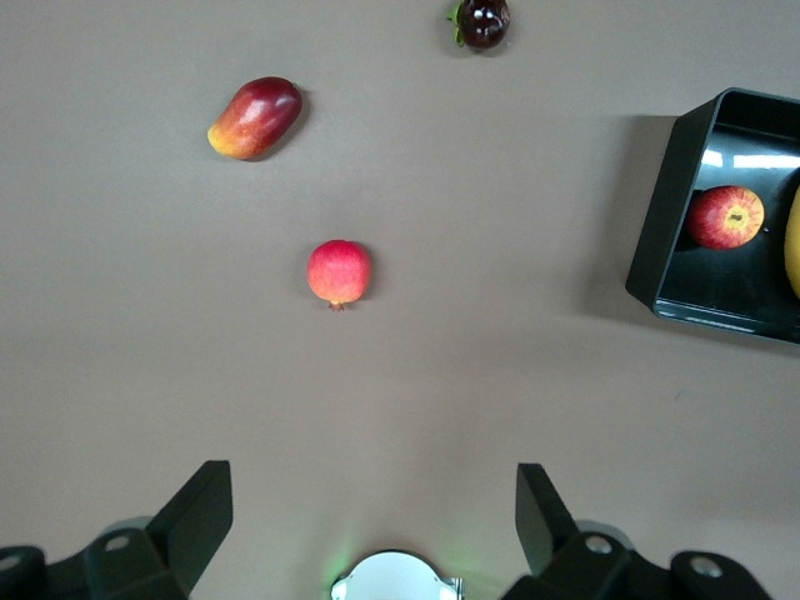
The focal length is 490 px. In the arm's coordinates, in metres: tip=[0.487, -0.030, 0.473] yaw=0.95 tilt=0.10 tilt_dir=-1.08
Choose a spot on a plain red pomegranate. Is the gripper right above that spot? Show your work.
Plain red pomegranate: at (340, 268)
Spot straight below the gripper: (413, 286)
Offset right in the image ≈ -0.083 m
Offset up in the image ≈ 0.032 m
Image right, in the arm's axes = (cos(yaw), sin(yaw)) = (cos(0.95), sin(0.95)) = (0.582, 0.813)
Image up, in the arm's axes = (-sin(yaw), cos(yaw)) = (-0.813, 0.582)
Move = offset right × image right + offset up × image up = -0.083 × (0.582, 0.813) + 0.032 × (-0.813, 0.582) = (-0.074, -0.049) m
New position = tip + move = (0.487, -0.030) + (-0.074, -0.049) = (0.413, -0.079) m
Distance to move = √((-0.074)² + (-0.049)²) = 0.089 m
Lined up (within 0.02 m)? 0.089 ≥ 0.02, so no
